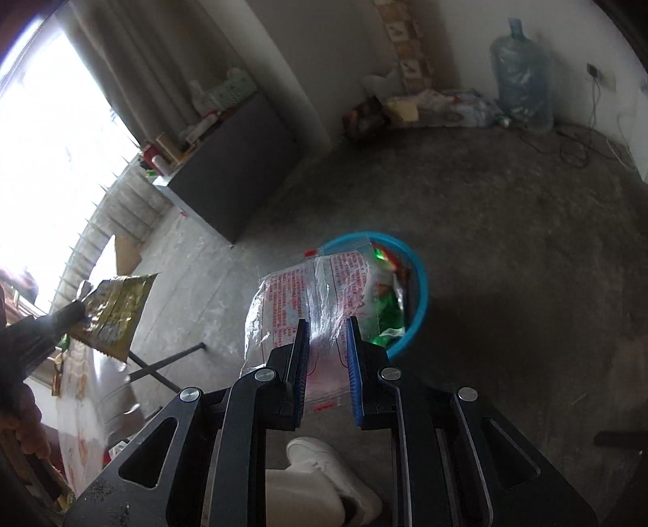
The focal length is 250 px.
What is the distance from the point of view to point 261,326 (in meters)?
0.16

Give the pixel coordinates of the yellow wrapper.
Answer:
(116, 308)

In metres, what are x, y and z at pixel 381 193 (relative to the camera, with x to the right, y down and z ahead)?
(0.168, -0.239, 0.790)

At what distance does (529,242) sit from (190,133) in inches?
47.94

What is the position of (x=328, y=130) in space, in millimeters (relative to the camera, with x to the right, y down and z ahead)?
(-8, -625, 1031)

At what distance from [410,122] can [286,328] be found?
1010 mm

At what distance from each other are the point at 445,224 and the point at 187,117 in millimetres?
1199

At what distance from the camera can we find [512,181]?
0.59 m

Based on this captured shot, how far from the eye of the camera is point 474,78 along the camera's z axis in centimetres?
78.0

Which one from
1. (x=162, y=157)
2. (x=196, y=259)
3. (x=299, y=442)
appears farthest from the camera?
(x=196, y=259)

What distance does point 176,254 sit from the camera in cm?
125.0

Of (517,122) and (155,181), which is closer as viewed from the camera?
(517,122)

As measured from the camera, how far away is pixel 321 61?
2.714ft

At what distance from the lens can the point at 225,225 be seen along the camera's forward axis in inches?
37.78

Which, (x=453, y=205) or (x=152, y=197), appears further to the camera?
(x=152, y=197)

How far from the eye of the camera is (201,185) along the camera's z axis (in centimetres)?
81.4

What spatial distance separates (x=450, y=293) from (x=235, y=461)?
58.0 centimetres

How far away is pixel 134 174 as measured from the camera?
1482mm

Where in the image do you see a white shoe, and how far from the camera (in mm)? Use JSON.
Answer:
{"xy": [324, 466], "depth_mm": 402}
